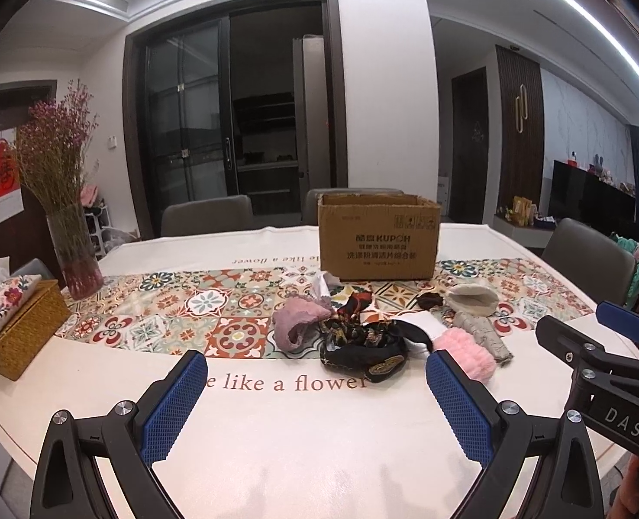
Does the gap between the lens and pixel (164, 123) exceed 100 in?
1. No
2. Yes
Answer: 1.
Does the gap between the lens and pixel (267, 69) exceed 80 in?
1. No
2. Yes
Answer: 2.
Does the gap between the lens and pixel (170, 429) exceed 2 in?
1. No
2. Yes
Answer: 2.
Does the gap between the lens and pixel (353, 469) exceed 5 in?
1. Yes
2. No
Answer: 1.
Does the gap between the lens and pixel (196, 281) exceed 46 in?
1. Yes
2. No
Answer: 2.
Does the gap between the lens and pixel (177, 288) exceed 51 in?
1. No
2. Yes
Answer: 1.
